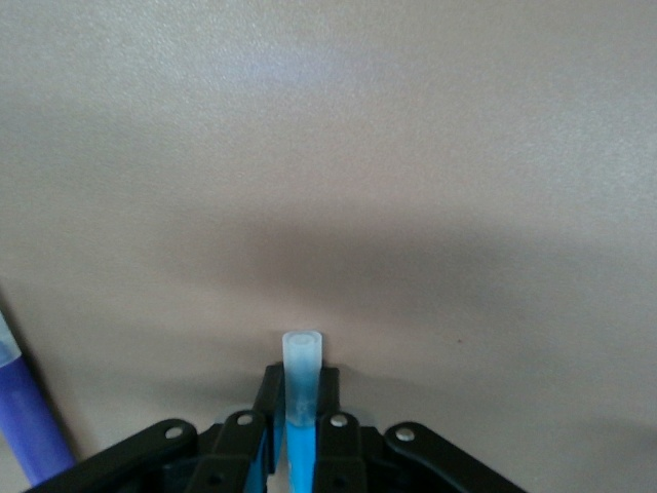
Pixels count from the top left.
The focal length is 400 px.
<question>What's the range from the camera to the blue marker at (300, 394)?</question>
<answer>15.3 cm</answer>
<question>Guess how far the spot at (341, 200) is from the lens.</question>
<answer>14.6 cm</answer>
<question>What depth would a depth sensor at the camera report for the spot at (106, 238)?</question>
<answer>14.7 cm</answer>
